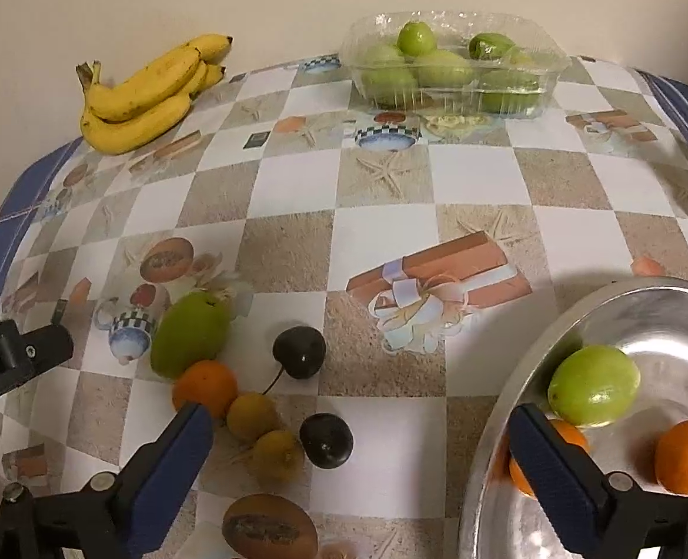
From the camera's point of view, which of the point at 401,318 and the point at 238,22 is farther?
the point at 238,22

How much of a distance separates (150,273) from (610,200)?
347 millimetres

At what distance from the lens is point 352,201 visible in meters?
0.240

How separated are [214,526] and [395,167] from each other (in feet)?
0.845

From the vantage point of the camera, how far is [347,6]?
0.323 m

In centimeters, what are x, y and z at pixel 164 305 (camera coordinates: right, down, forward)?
(-12.7, 1.7, 23.2)

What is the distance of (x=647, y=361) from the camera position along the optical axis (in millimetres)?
145

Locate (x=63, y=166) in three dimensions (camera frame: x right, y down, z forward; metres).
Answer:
(-0.440, -0.185, 0.418)

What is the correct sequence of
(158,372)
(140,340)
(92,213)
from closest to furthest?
(158,372) → (140,340) → (92,213)

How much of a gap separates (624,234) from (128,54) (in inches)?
22.96

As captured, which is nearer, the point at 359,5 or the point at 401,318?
the point at 401,318

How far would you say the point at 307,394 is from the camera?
0.599 feet

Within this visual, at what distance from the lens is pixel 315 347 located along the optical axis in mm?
180

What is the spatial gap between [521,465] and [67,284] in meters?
0.372

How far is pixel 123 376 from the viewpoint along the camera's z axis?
21.1 cm

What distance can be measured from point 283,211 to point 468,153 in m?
0.142

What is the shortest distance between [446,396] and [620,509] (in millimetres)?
121

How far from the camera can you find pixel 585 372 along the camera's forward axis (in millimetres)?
126

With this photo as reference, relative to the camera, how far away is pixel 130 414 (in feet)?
0.642

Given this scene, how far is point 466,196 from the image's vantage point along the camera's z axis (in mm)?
225

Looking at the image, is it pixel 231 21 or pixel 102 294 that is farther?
pixel 231 21

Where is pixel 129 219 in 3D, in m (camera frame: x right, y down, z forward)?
(-0.199, -0.058, 0.290)

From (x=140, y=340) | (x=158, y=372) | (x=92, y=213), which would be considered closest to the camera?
(x=158, y=372)
